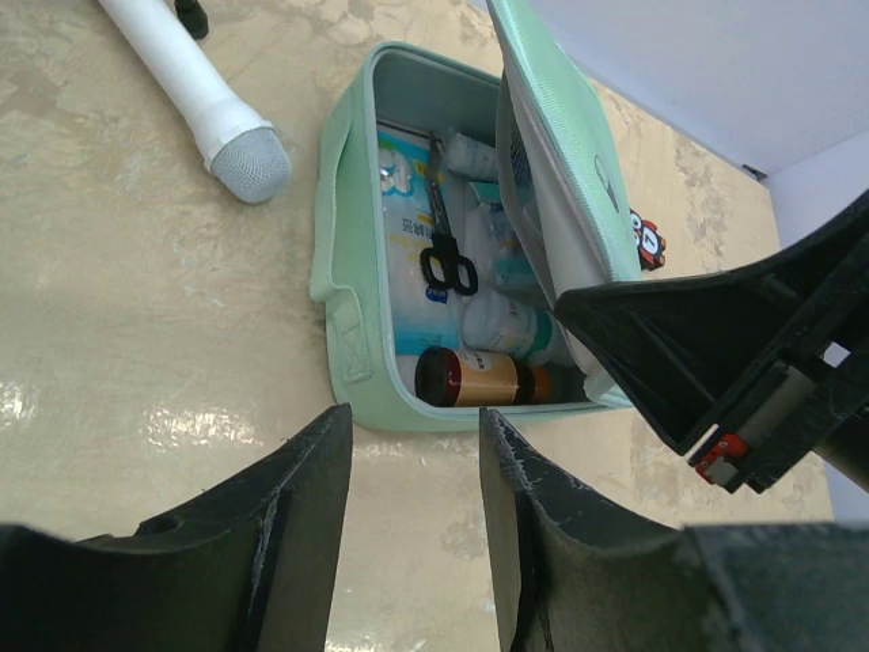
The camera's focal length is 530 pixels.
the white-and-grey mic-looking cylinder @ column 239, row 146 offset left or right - Left: 11.1 centimetres
